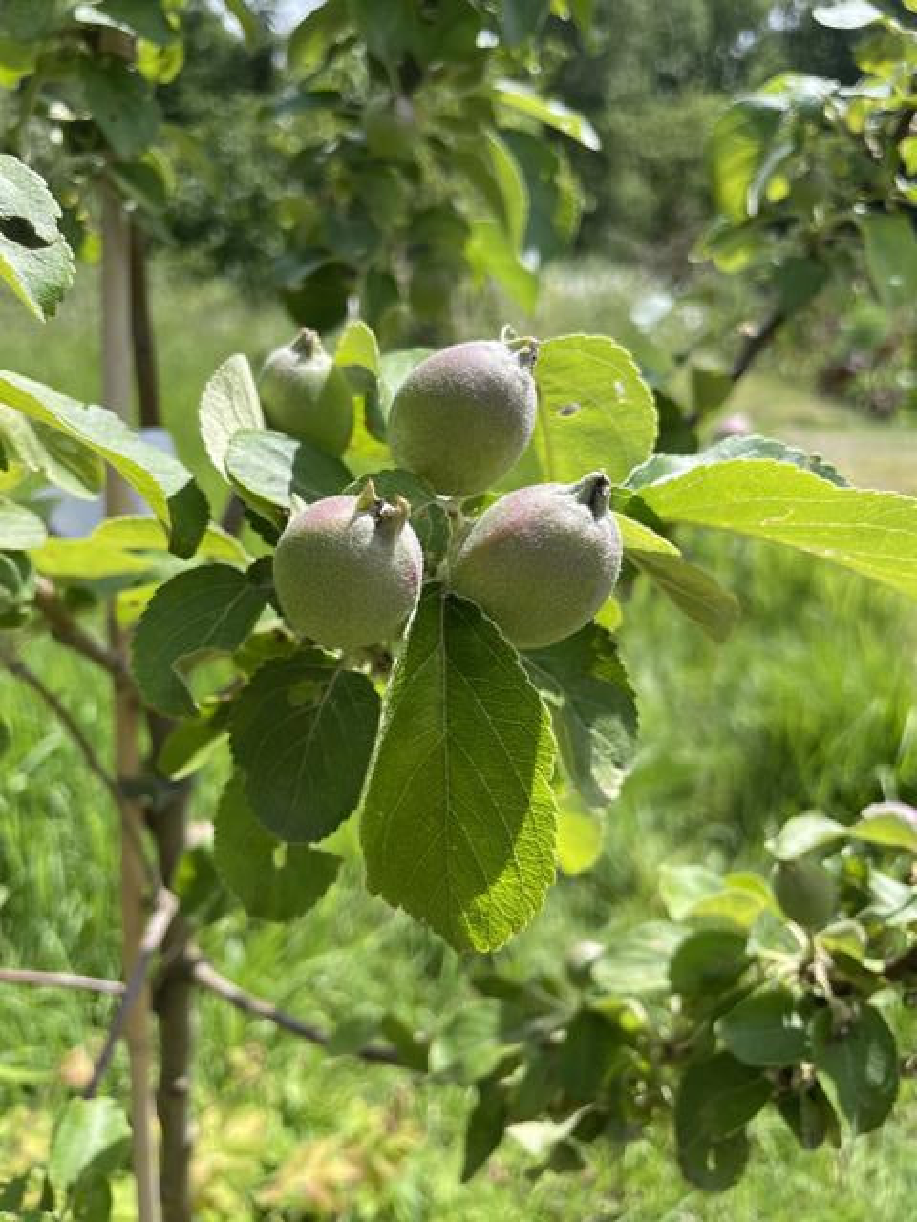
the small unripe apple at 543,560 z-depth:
0.364 metres
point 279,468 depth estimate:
0.397 metres
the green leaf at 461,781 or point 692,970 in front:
The green leaf at 461,781
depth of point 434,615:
0.377 metres
